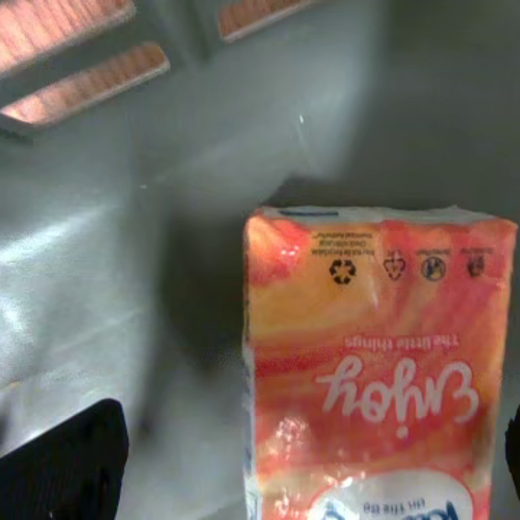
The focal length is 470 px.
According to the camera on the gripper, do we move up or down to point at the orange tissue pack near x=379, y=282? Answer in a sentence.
In this camera frame, the fingers aim at the orange tissue pack once they move up.

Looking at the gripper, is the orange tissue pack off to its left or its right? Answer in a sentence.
The lateral correction needed for the orange tissue pack is to the right.

